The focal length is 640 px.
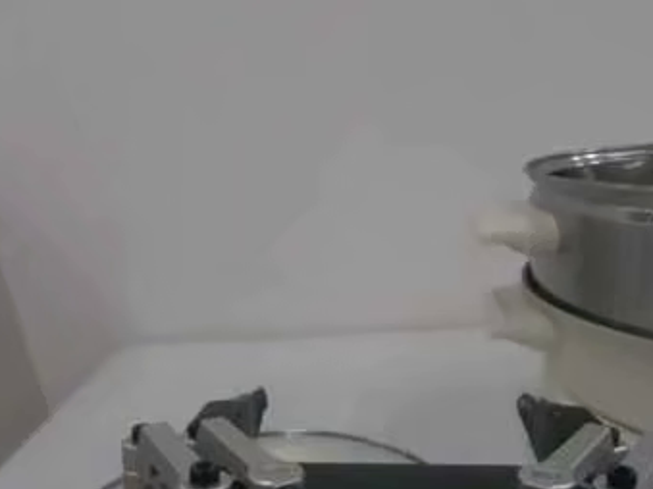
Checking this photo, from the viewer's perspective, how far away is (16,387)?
784 mm

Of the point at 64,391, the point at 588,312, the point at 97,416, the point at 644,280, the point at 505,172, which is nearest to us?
the point at 644,280

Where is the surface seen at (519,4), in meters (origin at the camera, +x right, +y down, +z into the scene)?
(0.200, -0.247, 0.648)

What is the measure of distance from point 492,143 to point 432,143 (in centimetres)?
6.5

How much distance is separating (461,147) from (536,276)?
331 mm

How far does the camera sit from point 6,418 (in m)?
0.80

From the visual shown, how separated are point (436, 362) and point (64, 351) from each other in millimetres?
441

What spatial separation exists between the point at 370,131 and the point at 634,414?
443mm

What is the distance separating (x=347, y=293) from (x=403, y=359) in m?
0.12

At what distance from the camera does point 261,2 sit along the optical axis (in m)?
0.67

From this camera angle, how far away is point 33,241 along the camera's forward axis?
0.74m

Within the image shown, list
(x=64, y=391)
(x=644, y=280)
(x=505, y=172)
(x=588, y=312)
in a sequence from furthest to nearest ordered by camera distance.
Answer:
(x=64, y=391) → (x=505, y=172) → (x=588, y=312) → (x=644, y=280)

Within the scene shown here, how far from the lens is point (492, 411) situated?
0.51m

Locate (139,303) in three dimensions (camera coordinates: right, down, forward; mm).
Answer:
(-214, 68, 747)

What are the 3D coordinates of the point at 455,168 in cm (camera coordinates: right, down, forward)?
(14.2, -8.3, 69.1)

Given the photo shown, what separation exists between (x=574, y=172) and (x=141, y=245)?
0.48m

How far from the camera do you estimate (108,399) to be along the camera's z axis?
63.7 centimetres

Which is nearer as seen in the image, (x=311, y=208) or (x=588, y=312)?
(x=588, y=312)

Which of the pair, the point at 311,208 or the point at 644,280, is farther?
the point at 311,208

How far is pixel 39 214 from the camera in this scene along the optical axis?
2.395 ft

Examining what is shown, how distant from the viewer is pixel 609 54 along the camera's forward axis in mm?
652

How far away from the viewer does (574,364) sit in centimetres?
34.2

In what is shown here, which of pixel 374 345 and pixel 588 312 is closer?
pixel 588 312
